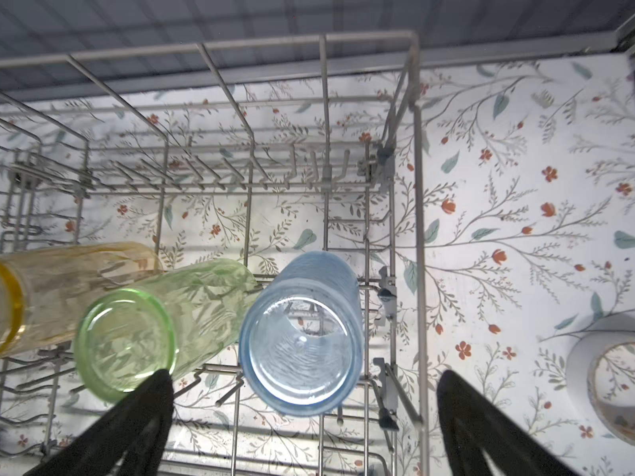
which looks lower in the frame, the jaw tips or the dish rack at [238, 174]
The jaw tips are lower in the frame.
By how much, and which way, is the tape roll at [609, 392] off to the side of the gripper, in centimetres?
Looks like 30.8 cm to the right.
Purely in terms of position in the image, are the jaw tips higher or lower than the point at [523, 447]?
The jaw tips are higher in the image.
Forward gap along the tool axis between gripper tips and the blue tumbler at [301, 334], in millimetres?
I'd say 42 mm.
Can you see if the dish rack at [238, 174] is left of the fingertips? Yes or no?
Yes.
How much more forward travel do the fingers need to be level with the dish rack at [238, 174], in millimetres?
Something like 281 mm.
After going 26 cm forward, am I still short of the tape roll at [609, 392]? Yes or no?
No.
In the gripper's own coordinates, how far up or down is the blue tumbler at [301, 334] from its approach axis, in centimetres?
Go 2.2 cm down.
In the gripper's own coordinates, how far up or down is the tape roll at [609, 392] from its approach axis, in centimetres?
Move 16.8 cm down.
